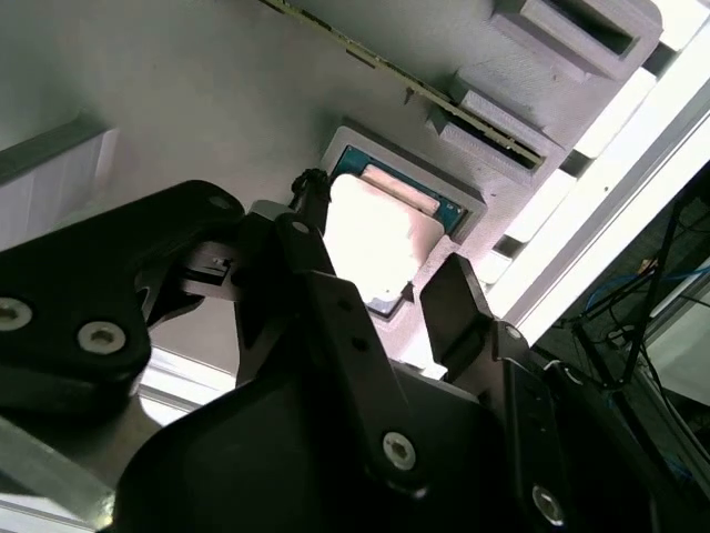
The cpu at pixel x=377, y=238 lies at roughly 15 cm from the camera.
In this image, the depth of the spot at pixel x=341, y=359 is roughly 8 cm.
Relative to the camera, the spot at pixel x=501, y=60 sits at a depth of 14 cm.
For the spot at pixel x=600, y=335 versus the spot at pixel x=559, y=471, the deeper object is the spot at pixel x=600, y=335.
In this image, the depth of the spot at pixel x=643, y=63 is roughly 14 cm.
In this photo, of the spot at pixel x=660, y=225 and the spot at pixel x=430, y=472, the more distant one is the spot at pixel x=660, y=225.
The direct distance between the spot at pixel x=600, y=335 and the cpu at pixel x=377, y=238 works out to 127 cm.
